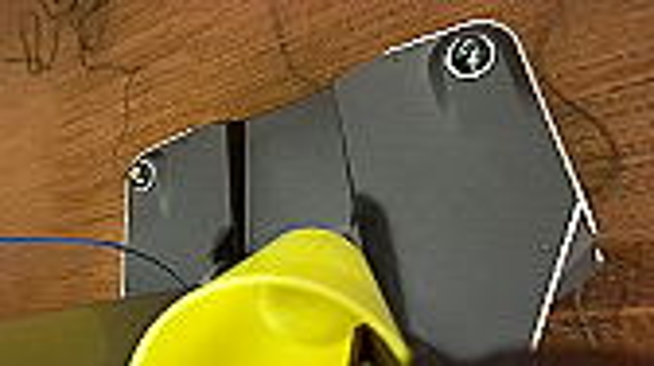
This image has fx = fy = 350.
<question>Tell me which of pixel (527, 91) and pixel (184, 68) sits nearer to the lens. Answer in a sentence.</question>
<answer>That's pixel (527, 91).</answer>
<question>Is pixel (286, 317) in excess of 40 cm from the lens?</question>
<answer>nope</answer>
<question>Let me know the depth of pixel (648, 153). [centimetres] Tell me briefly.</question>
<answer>Roughly 45.7 cm from the viewpoint.</answer>
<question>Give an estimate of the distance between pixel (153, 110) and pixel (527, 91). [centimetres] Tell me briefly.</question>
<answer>Around 86.6 cm.</answer>
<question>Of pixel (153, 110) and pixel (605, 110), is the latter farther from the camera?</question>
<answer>nope</answer>
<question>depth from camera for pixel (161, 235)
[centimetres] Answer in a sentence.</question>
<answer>The depth is 57.5 cm.</answer>
